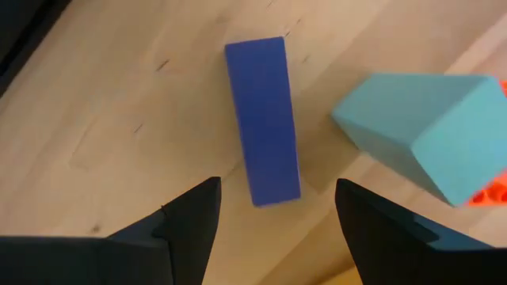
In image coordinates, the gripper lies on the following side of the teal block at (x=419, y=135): left.
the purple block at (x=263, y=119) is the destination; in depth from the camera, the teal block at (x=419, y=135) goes farther
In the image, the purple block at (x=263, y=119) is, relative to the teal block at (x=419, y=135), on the left.
